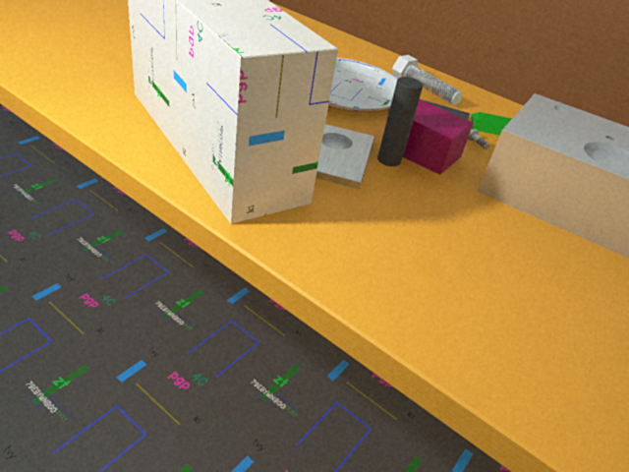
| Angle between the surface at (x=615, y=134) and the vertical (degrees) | 89 |
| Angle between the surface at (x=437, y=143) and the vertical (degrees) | 0 |
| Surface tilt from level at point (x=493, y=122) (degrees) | 90 |
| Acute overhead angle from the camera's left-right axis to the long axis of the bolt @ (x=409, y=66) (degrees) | 52 |
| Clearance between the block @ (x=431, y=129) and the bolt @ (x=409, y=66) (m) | 0.103 |
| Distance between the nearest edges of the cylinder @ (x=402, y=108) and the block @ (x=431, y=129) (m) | 0.005 |
